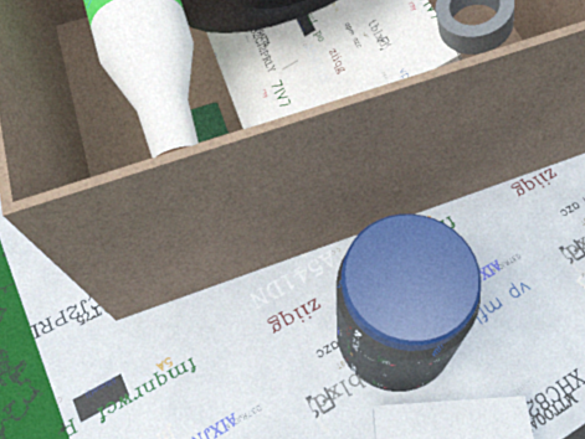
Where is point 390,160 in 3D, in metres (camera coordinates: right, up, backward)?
(0.062, 0.037, -0.386)

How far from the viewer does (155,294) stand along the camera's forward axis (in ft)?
1.441

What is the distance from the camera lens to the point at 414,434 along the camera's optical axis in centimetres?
38.9

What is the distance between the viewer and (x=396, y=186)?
422 millimetres

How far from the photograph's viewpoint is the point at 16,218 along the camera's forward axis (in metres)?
0.308

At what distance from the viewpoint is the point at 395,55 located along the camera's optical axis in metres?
0.418

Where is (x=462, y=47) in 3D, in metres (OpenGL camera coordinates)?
(0.110, 0.111, -0.392)

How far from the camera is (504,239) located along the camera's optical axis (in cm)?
46.1

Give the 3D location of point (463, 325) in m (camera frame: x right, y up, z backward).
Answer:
(0.089, -0.055, -0.321)

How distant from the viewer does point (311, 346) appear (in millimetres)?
437

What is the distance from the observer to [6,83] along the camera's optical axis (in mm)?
361

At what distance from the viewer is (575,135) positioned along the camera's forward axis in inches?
17.78
